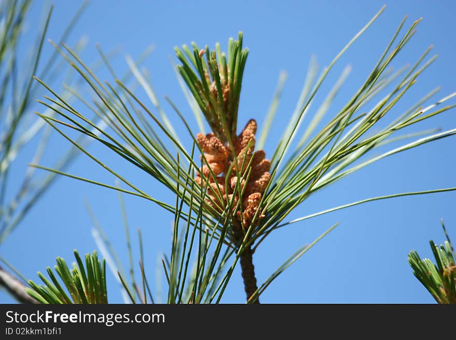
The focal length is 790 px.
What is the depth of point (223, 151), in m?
0.403
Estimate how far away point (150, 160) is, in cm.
37.4
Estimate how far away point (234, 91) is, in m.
0.412
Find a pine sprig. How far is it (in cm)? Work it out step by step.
Position in the image: (215, 83)
Edges: (207, 46), (226, 141)
Size in the image = sqrt((226 - 207)^2 + (141 - 46)^2) = 97 px
True size: about 5.0 cm
Depth = focal length * true size / size in the image = 790 * 5.0 / 97 = 40.7 cm
